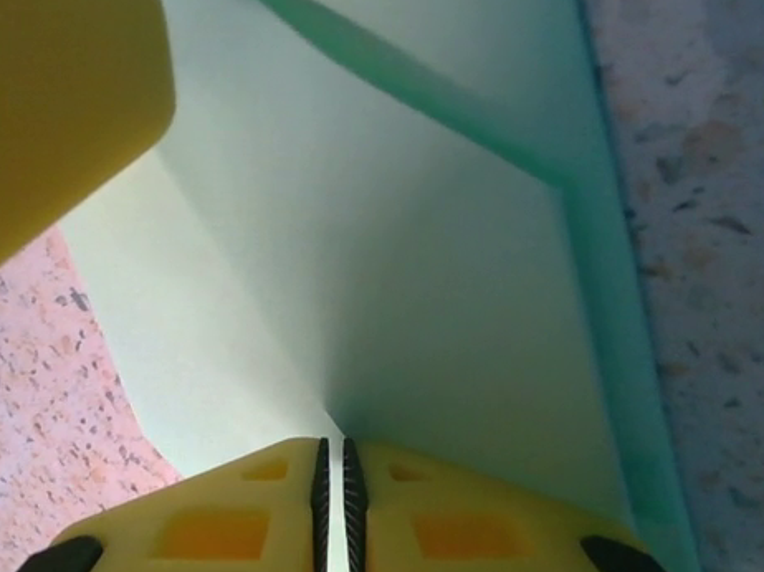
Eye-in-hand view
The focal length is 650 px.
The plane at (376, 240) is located 0.04 m from the end effector's fingertips.
